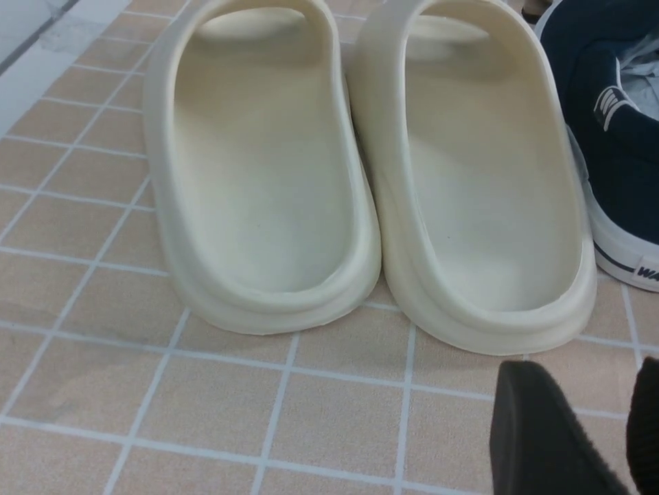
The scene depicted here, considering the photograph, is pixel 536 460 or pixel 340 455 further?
pixel 340 455

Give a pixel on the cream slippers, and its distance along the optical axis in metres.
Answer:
[368, 171], 0.326 metres

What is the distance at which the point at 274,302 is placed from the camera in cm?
26.6

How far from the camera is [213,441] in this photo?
0.798 ft

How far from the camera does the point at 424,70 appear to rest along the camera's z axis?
38.6cm

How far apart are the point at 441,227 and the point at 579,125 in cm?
9.7

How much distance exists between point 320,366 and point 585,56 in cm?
23.0

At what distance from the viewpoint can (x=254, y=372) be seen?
26.8 centimetres

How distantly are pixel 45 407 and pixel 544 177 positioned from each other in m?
0.262

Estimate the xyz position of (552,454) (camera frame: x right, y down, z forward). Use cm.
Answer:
(3.0, 2.8, 8.2)

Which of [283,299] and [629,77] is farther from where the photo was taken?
[629,77]

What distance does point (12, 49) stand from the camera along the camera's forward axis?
1.509ft

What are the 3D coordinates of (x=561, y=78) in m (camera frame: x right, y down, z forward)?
(0.135, -0.098, 0.359)

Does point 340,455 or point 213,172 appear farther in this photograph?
point 213,172

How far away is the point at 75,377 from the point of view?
0.261m

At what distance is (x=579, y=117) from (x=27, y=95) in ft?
1.137

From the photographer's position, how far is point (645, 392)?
11.0 cm

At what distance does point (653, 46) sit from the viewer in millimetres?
353
